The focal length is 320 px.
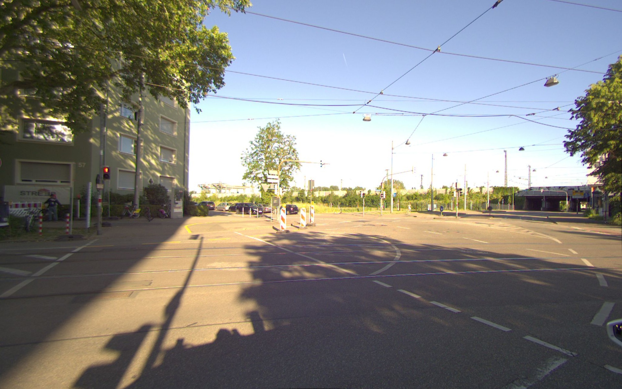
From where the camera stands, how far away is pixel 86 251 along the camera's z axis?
358 inches

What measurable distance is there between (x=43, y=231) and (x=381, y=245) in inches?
570

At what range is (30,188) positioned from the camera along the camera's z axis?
21.3 metres

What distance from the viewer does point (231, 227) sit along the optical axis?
57.5 feet

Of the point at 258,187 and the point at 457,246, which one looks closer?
the point at 457,246

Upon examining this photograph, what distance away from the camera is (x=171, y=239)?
12111 mm

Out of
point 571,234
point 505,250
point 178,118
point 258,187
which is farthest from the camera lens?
point 258,187

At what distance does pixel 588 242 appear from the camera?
12732 mm

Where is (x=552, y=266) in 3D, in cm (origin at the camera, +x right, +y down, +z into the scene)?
(584, 163, 781)

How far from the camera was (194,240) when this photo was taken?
11621 mm

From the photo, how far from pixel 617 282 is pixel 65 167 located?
29564 millimetres

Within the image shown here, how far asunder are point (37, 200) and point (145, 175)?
11.0m

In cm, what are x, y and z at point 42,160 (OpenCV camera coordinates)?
(-1918, -244, 2258)

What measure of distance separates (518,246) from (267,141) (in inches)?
1872

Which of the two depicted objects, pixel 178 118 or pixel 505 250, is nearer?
pixel 505 250

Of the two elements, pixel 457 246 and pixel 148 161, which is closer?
pixel 457 246

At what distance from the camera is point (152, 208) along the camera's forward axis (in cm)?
2547

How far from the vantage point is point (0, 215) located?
11922 millimetres

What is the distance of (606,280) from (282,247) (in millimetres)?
7835

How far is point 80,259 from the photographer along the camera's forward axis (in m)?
7.89

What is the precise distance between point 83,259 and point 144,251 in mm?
1482

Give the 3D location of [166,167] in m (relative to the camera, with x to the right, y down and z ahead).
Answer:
(-15.29, -2.94, 33.06)

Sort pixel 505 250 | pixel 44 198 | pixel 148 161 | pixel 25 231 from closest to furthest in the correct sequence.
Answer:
pixel 505 250, pixel 25 231, pixel 44 198, pixel 148 161
